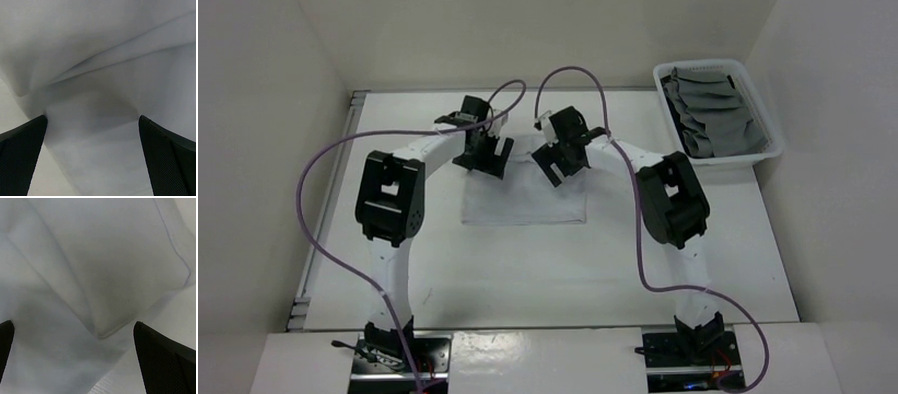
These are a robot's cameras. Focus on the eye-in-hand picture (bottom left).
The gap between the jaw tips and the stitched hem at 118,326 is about 4 cm.
